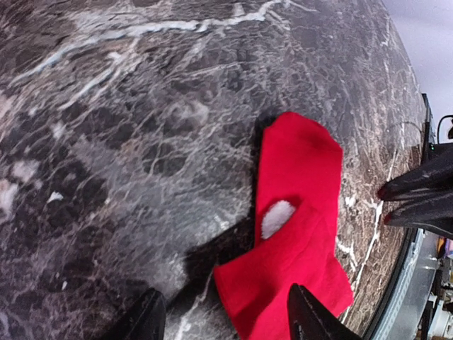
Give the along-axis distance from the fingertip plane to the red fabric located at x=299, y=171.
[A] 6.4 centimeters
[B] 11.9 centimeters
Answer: A
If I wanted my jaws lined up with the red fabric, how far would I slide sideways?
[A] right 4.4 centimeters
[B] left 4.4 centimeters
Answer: A
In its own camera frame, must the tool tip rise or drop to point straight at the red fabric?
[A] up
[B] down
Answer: A
